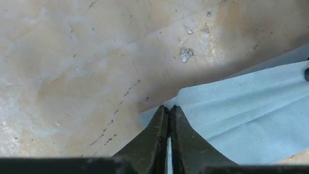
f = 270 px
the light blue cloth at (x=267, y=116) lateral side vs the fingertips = Right
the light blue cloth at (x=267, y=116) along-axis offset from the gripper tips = 0.7 inches
